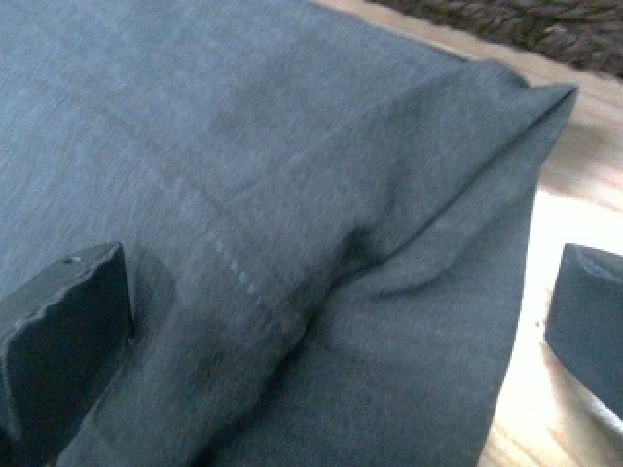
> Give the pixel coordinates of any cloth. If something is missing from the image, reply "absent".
357,253
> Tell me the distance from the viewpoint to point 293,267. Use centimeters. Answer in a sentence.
Point 293,267 lies at roughly 8.6 centimeters from the camera.
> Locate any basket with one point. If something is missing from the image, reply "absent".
absent
